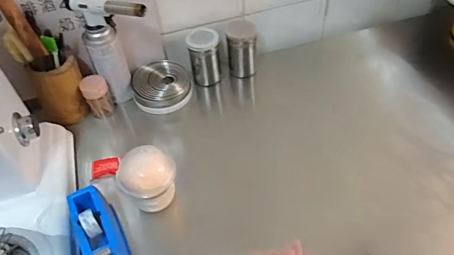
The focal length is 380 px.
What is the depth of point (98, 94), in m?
0.757
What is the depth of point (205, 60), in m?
0.799
